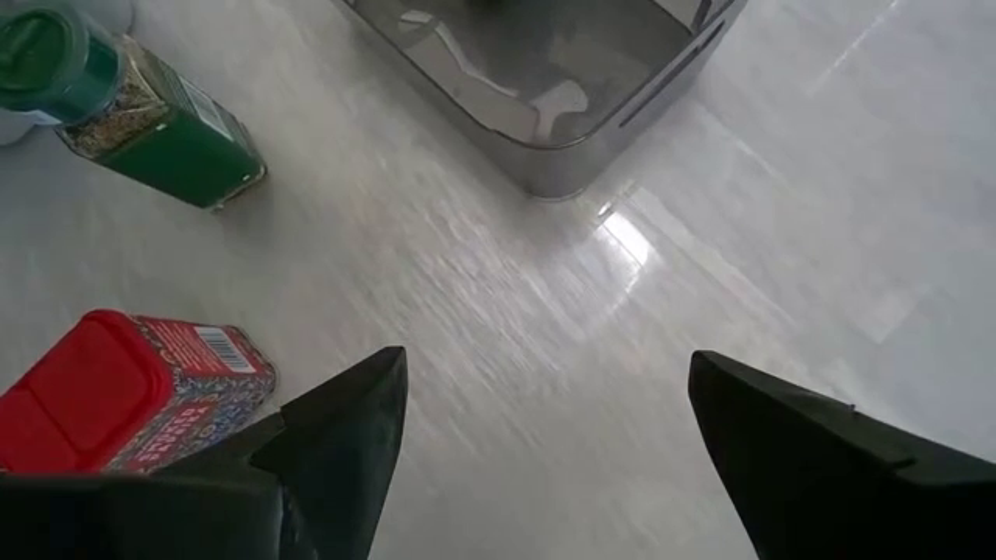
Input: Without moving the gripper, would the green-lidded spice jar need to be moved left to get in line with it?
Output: no
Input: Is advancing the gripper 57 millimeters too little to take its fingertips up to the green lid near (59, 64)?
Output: yes
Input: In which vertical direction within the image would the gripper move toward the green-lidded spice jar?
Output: up
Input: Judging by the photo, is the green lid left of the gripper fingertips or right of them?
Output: left
